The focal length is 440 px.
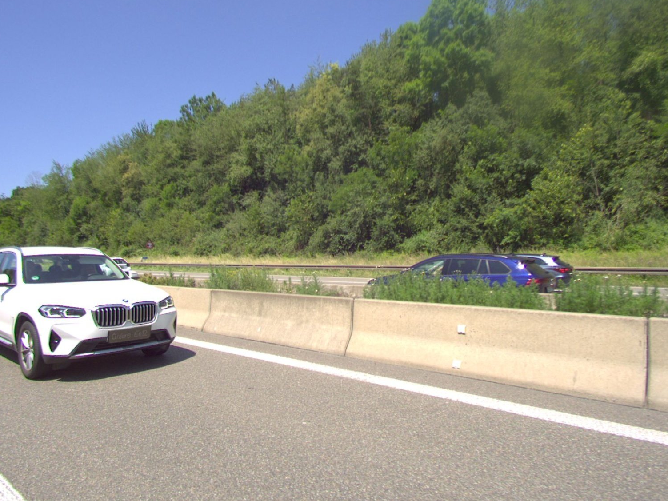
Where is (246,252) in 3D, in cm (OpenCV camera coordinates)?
(-1011, 27, 5012)

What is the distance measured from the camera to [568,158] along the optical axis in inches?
1235

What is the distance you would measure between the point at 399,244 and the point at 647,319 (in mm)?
32711

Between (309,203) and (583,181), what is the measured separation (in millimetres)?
25488

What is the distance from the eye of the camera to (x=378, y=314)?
20.7ft

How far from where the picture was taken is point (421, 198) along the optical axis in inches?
1580

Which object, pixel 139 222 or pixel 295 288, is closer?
pixel 295 288

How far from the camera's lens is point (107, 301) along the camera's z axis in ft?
22.1

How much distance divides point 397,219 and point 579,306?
31.6m

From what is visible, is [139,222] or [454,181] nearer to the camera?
[454,181]

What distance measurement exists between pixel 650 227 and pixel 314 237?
81.2 feet

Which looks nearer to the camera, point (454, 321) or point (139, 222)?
point (454, 321)

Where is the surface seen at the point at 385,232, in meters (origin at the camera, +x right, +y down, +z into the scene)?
(4.17, -1.43, 36.60)

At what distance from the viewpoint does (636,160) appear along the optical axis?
30871mm

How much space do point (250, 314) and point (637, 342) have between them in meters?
5.64

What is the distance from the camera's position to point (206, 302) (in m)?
8.77

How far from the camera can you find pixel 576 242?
29007mm

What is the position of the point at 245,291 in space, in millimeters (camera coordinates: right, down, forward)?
(-1867, 834, 9192)

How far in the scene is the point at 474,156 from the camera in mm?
34379

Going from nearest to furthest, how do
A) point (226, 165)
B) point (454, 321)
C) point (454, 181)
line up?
1. point (454, 321)
2. point (454, 181)
3. point (226, 165)

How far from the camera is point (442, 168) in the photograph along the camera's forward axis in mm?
36959

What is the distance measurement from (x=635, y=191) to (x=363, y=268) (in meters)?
17.9

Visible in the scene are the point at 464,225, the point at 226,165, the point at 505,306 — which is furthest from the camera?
the point at 226,165
